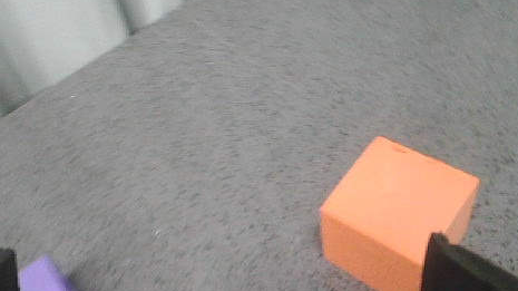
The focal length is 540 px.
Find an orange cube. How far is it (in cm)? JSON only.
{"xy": [398, 196], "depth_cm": 28.7}
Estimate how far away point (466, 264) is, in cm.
8.4
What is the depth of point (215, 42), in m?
0.490
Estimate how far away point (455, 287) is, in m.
0.086
